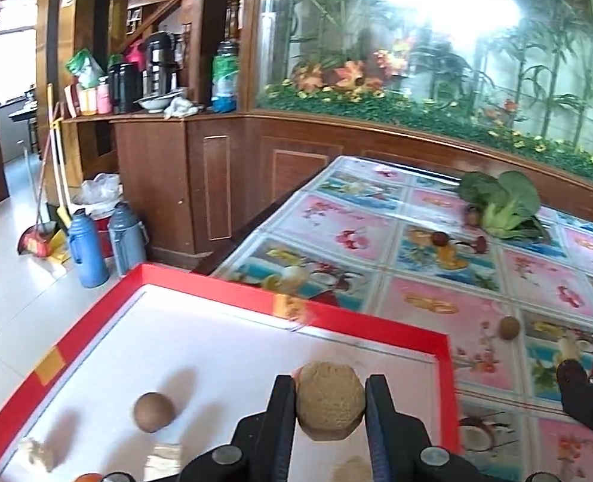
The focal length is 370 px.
From this vantage point, how far off is the patterned tablecloth @ <571, 296>? No need to be exact.

36 cm

How far into the scene is the pale chunks @ <349, 481>, counting from the camera? No need to be exact.

15 cm

dist the brown round fruit @ <154, 411> to the patterned tablecloth @ <571, 296>? No need to be exact.

46 cm

Point <445, 97> closer than the brown round fruit @ <154, 411>? Write 1 for yes and 0 for no.

0

Work out how far the red tray @ <441, 373> is from the camera's viewpoint. No need to be exact.

23 cm

Work out how far point <72, 40> is from the camera's viewpoint. No need to be exact.

140 cm

Check whether point <94, 282> lies at a greater depth than point <87, 347>. Write 1 for yes and 0 for no.

1

